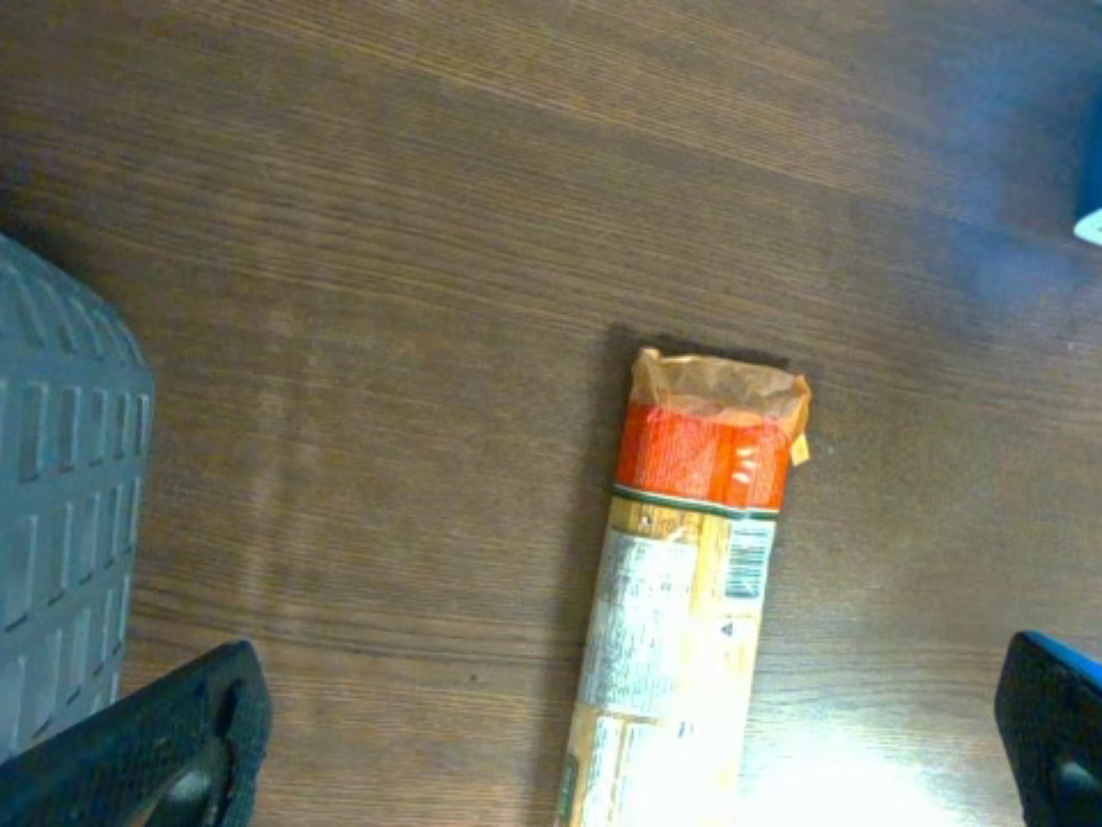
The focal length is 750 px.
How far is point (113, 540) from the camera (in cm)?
28.3
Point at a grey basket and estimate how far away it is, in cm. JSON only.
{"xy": [5, 460], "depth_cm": 18.1}
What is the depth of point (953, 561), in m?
0.418
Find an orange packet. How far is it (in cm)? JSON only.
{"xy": [683, 603], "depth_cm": 34.5}
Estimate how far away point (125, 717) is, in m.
0.075
